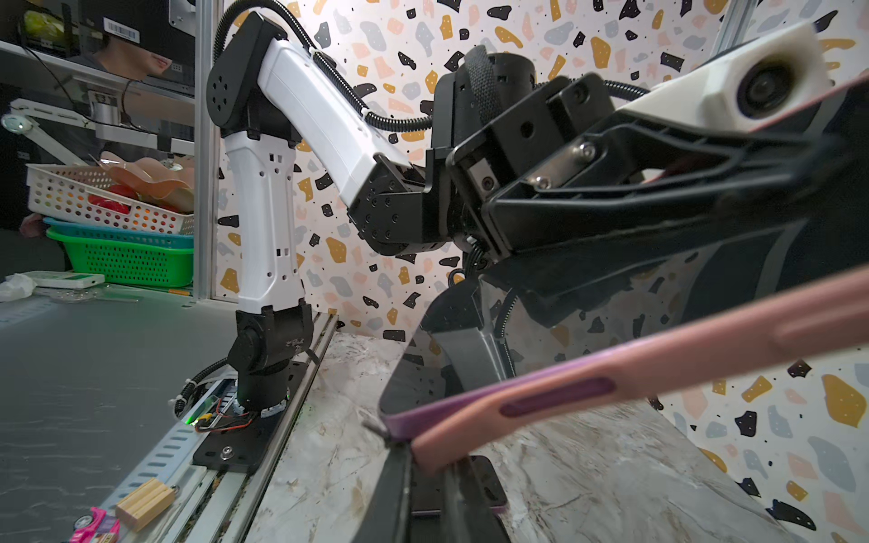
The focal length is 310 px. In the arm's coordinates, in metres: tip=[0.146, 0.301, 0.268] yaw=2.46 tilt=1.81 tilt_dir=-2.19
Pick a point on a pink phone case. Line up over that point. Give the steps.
Pink phone case: at (686, 355)
Spot straight below the gripper: below the image
Error right in the image ~ 0.031 m
Error up in the image ~ -0.035 m, ignoring height (the point only appears above the landing spot because of the viewpoint)
Image right, in the arm's axes = (cos(yaw), sin(yaw)) = (cos(2.46), sin(2.46)) = (-0.777, 0.630)
Image up, in the arm's axes = (-sin(yaw), cos(yaw)) = (-0.630, -0.777)
Move = error right * image right + error up * image up = 0.031 * (-0.777, 0.630) + (-0.035) * (-0.630, -0.777) = (-0.002, 0.047) m
New position = tip + move = (0.146, 0.301) + (-0.002, 0.047) = (0.144, 0.348) m
Length of the move = sqrt((-0.002)**2 + 0.047**2) = 0.047 m
Already lined up (within 0.02 m)? 0.047 >= 0.02, so no
